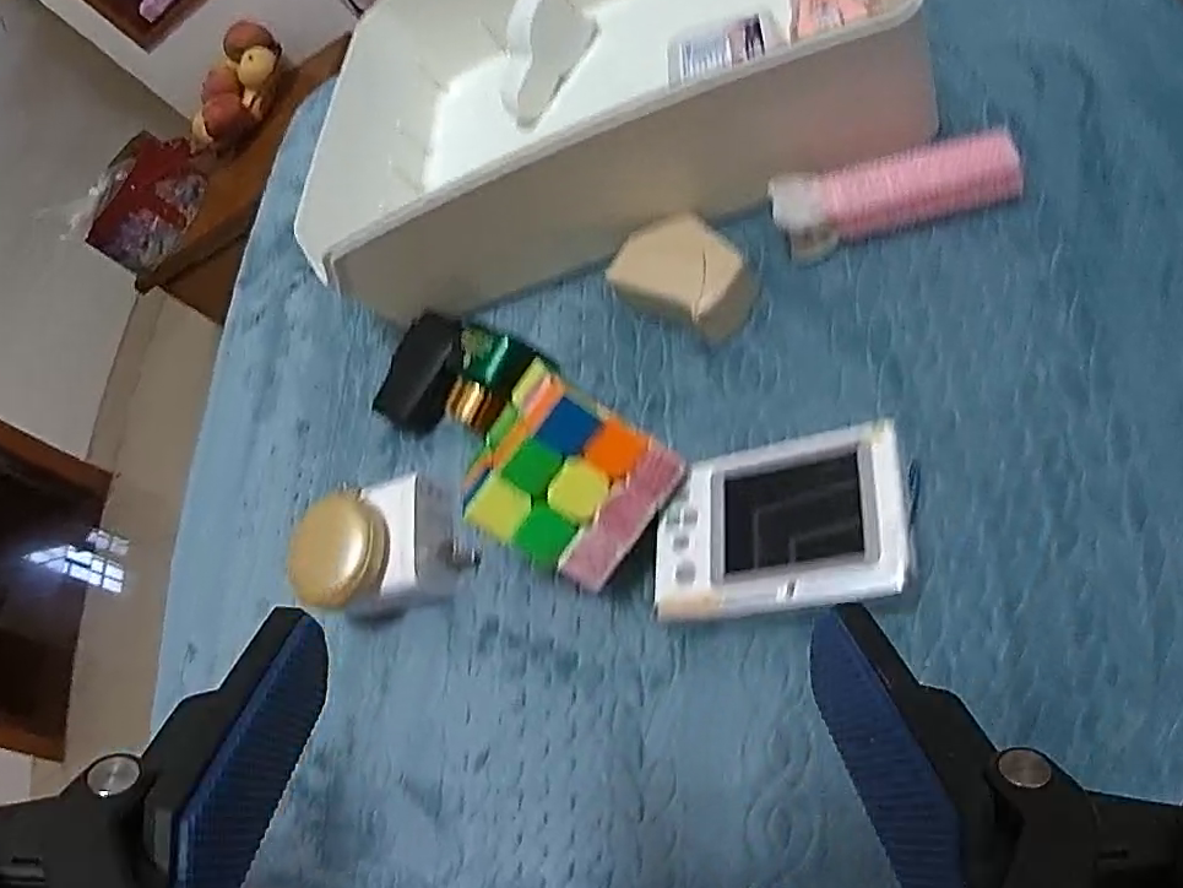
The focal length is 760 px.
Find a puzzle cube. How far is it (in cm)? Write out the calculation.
Location: (563, 480)
Edges: (518, 549), (612, 413)
Span in the image = sqrt((612 - 518)**2 + (549 - 413)**2) = 165 px
Real span ~ 5.5 cm
Distance from the camera = focal length * real span / span in the image = 760 * 5.5 / 165 = 25.3 cm
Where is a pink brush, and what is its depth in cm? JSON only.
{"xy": [978, 169], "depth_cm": 24.9}
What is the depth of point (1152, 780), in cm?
15.5
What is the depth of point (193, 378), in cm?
194.5
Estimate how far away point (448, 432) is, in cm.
36.5
